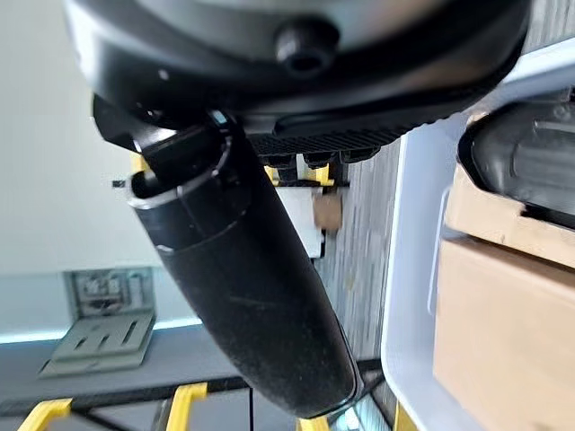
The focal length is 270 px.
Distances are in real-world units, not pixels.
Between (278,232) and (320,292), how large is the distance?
25 millimetres

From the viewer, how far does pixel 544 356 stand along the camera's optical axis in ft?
1.104

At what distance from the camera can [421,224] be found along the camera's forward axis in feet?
1.709

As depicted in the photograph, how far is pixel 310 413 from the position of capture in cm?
8.7

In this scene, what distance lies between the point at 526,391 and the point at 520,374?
0.021 metres

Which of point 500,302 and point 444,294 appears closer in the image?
point 500,302

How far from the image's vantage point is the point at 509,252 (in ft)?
1.287

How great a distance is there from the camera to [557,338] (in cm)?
32.2

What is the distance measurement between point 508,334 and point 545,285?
0.099 m

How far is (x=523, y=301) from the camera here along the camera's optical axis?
36.1 cm

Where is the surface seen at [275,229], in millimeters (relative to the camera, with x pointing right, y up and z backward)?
(-3, -2, -66)

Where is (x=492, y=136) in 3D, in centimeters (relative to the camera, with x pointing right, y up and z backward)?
(28.0, 11.5, -37.3)

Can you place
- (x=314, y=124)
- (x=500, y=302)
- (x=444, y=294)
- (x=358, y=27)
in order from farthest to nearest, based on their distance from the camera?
(x=444, y=294)
(x=500, y=302)
(x=314, y=124)
(x=358, y=27)

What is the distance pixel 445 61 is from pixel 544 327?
441 millimetres

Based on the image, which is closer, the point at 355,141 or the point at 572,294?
the point at 355,141

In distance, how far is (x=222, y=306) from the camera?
0.066 m

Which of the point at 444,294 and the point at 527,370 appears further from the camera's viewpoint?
the point at 444,294

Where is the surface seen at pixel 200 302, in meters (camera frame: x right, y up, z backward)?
(-0.021, -0.020, -0.066)

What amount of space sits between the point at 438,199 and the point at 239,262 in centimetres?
53.5

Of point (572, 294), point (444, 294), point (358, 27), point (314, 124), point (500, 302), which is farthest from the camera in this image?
point (444, 294)

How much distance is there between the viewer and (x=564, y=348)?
1.030 ft

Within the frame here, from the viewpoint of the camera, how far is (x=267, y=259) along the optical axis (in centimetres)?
6.5

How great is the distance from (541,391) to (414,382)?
0.217m
